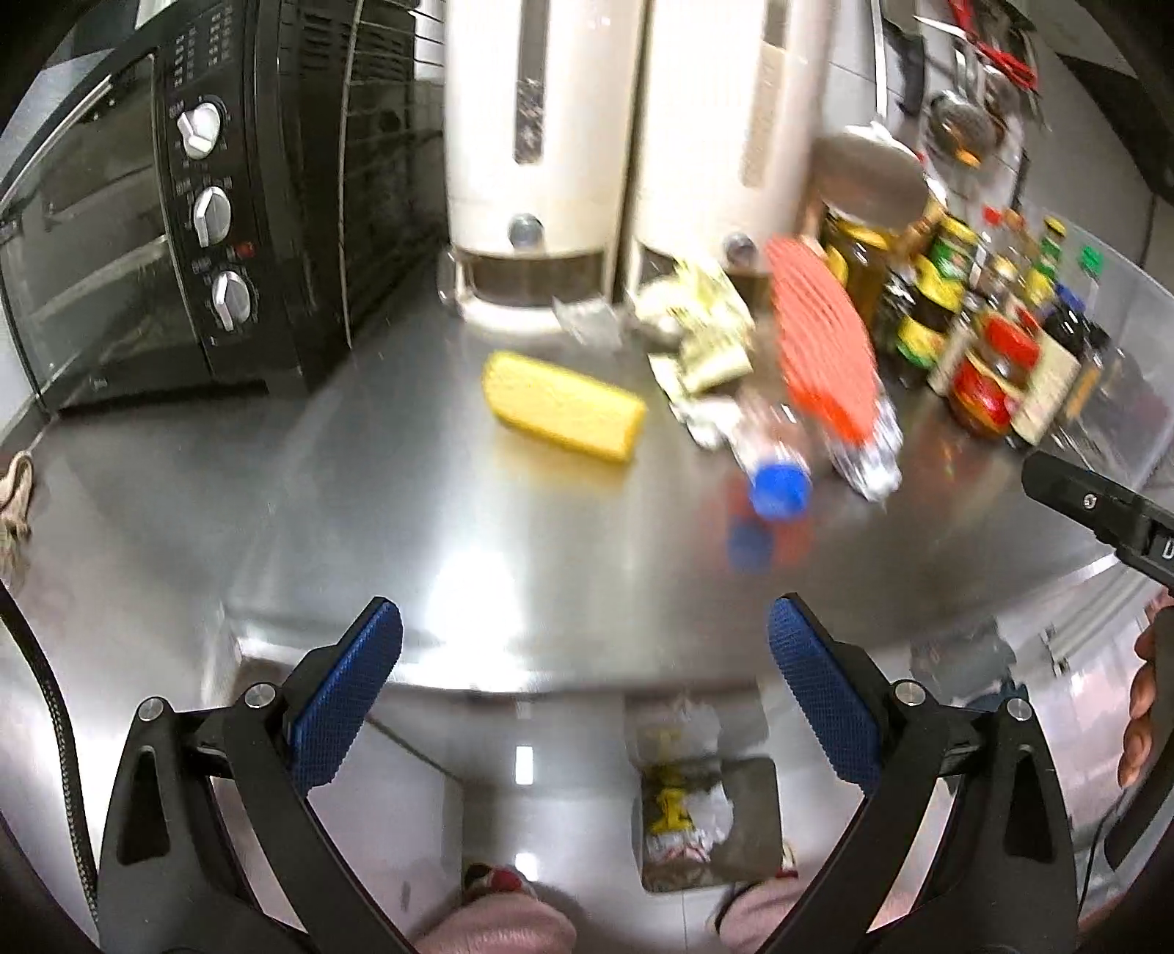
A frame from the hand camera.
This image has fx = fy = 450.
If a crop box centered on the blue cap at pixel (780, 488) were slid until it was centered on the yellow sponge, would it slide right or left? left
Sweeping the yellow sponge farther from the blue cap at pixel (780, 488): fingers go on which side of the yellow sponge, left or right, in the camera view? right
